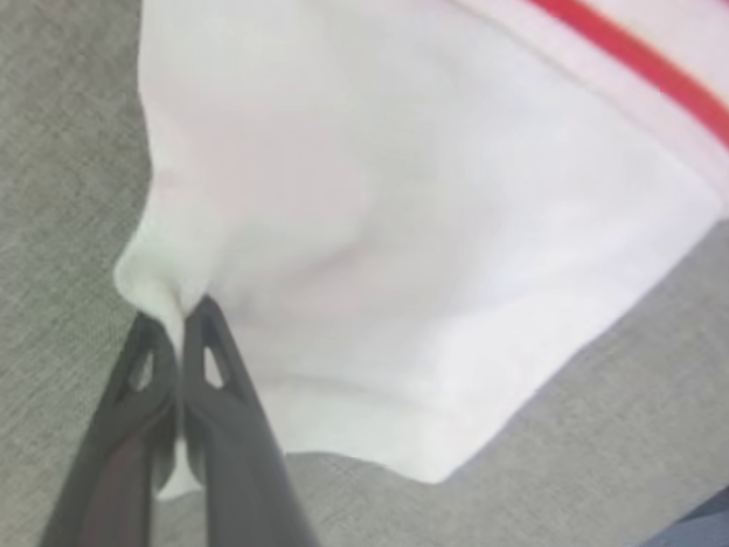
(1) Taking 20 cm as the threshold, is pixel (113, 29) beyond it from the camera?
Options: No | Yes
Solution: No
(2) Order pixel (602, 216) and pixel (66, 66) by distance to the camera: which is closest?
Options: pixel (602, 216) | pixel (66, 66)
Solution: pixel (66, 66)
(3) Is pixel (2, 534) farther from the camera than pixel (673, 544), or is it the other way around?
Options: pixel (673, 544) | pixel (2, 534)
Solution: pixel (673, 544)
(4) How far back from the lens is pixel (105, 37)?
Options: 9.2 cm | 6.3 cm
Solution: 9.2 cm
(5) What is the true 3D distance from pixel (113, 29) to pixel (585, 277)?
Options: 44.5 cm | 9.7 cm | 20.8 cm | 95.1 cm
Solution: 9.7 cm
